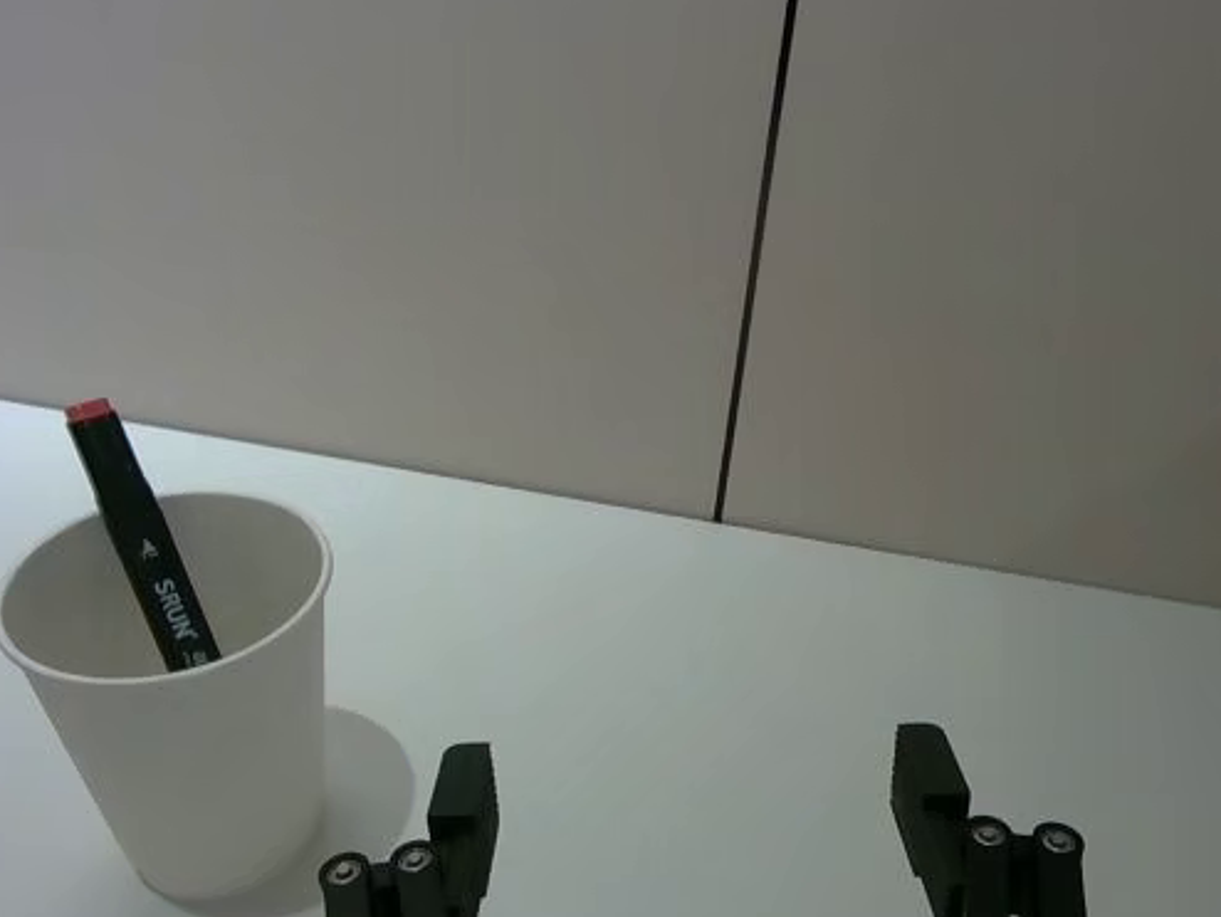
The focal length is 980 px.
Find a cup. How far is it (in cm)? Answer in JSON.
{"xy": [171, 713], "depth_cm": 25.4}
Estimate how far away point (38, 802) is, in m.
0.349
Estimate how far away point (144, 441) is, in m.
0.545
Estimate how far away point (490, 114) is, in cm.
43.4
